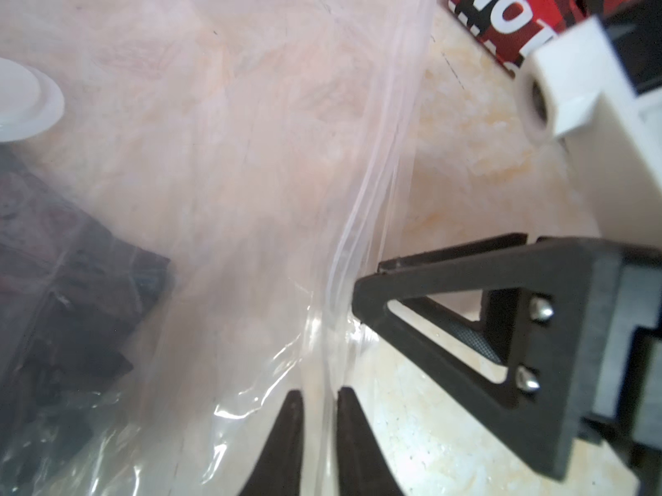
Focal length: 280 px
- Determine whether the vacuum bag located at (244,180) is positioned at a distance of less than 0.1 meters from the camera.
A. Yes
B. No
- B
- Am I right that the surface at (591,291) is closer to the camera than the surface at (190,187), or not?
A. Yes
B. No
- A
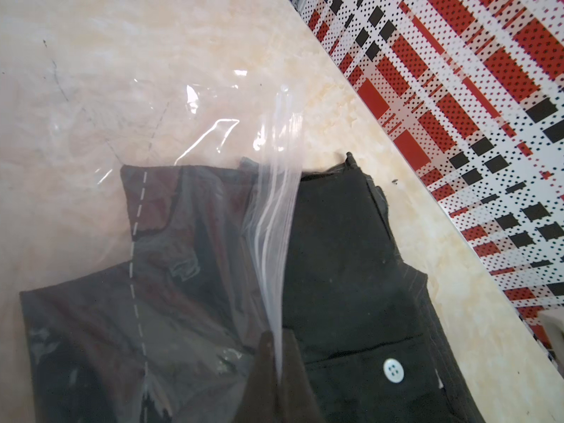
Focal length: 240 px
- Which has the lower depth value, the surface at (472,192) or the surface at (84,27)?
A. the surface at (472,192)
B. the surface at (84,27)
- B
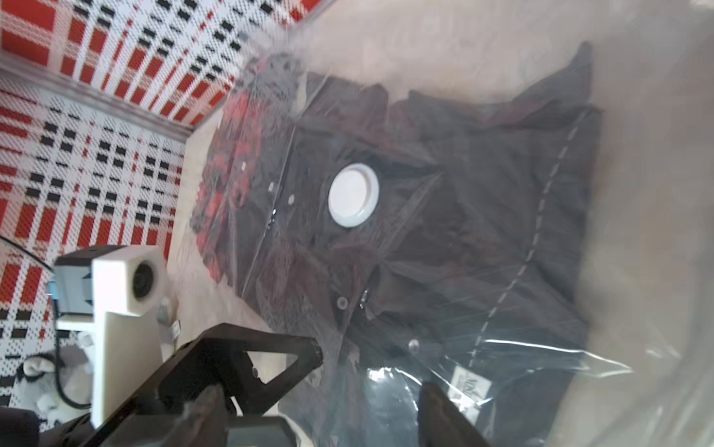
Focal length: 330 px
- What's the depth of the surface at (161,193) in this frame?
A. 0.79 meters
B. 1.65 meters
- A
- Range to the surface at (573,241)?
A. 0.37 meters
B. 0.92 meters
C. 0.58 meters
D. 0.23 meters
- D
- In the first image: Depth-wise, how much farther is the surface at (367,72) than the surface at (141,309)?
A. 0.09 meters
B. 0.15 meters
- A
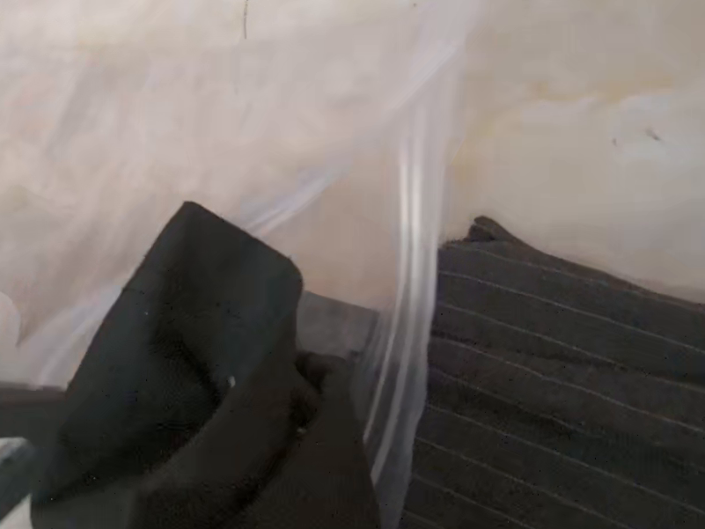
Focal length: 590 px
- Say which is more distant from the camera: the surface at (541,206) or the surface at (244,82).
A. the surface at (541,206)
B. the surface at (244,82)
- B
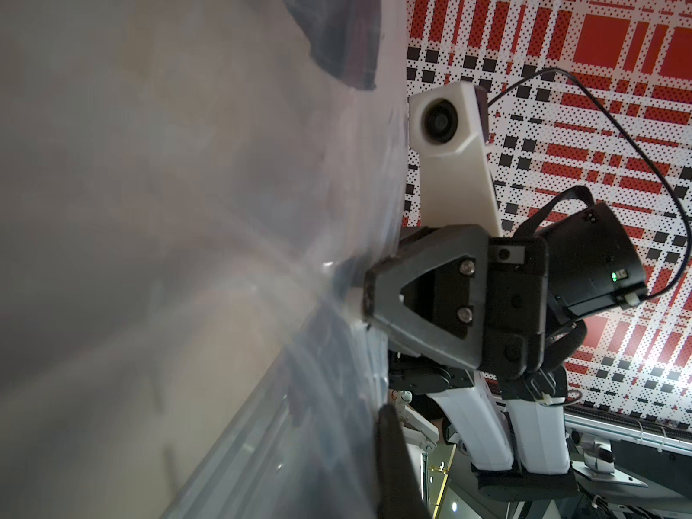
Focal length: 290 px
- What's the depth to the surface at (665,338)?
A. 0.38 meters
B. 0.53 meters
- B
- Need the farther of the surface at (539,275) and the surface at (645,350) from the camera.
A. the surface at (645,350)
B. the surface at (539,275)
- A
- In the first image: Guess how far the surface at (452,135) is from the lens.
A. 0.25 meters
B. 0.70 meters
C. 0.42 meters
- A
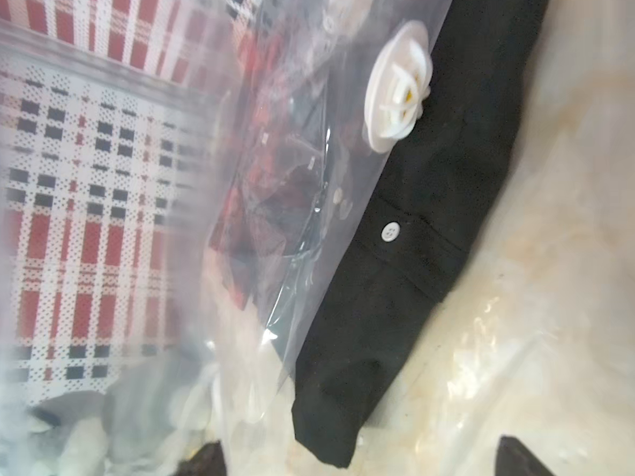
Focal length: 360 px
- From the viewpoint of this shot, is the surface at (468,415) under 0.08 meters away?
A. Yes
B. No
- B
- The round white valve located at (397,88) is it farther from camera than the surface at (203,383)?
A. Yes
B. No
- B
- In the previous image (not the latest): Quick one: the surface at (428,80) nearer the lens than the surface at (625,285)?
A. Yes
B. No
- B
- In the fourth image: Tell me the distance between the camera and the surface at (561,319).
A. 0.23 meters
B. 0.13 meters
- A
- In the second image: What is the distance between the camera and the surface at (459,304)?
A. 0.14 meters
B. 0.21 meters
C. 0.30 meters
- C
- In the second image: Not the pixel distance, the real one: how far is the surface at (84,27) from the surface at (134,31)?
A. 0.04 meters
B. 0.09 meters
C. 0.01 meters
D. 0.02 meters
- A
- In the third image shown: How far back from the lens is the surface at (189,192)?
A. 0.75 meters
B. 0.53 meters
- A
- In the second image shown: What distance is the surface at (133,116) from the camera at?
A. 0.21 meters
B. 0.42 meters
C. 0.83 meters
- A
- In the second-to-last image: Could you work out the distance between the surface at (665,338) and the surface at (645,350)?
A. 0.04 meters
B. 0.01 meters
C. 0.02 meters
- A
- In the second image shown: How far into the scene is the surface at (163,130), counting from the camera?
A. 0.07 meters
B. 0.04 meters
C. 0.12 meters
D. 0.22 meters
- D
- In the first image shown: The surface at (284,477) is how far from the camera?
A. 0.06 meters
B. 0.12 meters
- A
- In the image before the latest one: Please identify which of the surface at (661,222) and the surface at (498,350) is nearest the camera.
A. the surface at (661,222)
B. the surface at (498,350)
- B
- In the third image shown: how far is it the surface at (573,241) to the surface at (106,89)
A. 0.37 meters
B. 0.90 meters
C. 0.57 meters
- B
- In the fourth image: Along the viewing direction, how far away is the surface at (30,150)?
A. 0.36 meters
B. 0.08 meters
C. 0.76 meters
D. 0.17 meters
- A
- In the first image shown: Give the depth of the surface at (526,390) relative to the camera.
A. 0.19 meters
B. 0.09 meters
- B
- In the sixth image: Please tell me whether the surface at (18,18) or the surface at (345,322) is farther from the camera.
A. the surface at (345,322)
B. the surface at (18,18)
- B
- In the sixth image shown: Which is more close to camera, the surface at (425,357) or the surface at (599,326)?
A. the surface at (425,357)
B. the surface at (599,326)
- B
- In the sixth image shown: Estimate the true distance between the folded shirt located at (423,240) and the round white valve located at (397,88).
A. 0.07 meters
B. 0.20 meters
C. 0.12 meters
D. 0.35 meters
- A
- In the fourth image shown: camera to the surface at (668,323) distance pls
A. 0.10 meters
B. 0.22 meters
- B
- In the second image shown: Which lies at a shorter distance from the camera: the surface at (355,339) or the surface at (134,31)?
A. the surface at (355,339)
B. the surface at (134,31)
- A
